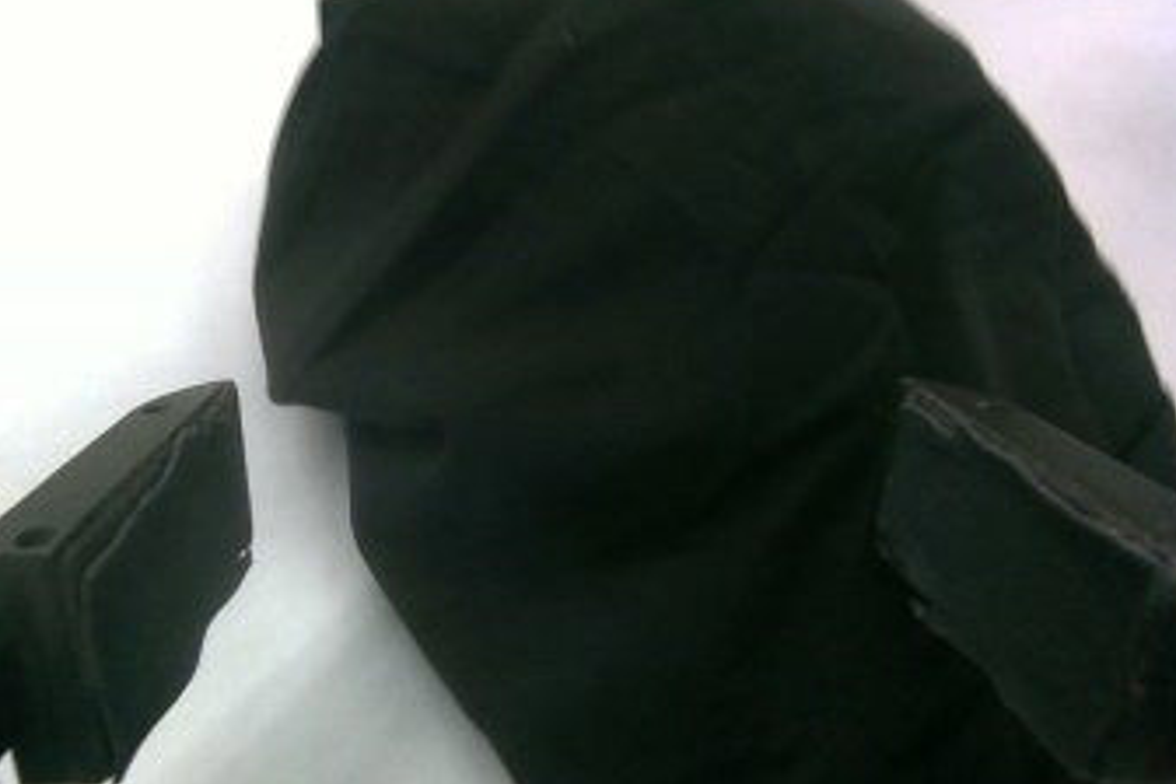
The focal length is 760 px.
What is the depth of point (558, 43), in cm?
12.0
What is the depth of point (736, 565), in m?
0.101
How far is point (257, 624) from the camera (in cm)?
13.4
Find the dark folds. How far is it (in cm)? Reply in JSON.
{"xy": [656, 302], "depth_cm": 11.4}
